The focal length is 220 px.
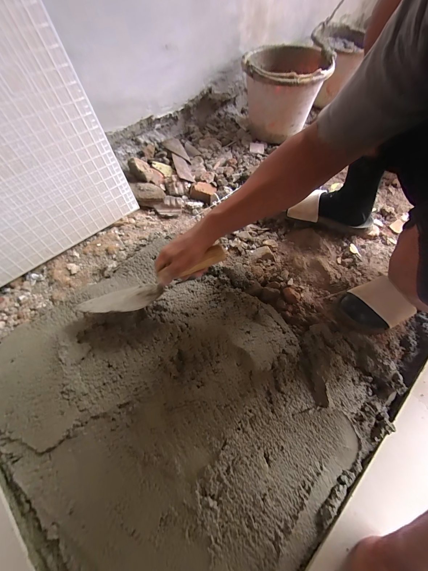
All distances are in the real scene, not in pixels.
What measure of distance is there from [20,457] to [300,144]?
0.643 metres

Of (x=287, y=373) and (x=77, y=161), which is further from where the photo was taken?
(x=77, y=161)

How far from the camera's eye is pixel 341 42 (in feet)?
2.710

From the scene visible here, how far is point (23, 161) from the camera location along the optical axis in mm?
436

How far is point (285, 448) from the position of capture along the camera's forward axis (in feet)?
1.226

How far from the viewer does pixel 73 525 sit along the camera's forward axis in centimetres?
32.7

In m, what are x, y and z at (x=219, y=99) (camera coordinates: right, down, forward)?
(0.020, -0.667, 0.796)

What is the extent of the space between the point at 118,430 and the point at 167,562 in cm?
18.4

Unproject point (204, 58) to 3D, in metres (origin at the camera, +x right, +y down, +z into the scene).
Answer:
(-0.029, -0.680, 0.667)

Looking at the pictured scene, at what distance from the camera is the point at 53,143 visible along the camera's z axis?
451 mm

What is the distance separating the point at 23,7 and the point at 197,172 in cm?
46.1

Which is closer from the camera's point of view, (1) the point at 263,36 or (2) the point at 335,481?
(2) the point at 335,481

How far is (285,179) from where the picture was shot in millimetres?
327

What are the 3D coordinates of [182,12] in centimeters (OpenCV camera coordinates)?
(-8.1, -69.8, 56.8)

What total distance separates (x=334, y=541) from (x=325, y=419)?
6.52 inches

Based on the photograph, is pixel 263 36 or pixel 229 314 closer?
pixel 229 314

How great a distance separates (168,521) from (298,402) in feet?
0.888

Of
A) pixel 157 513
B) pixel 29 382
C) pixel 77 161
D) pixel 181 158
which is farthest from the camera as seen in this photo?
pixel 181 158

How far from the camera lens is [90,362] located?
16.88 inches

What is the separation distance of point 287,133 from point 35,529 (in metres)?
1.093

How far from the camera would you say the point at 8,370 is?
0.417 meters

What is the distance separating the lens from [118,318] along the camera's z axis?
463 millimetres

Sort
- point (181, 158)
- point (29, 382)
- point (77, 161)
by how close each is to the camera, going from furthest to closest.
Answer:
point (181, 158) > point (77, 161) > point (29, 382)
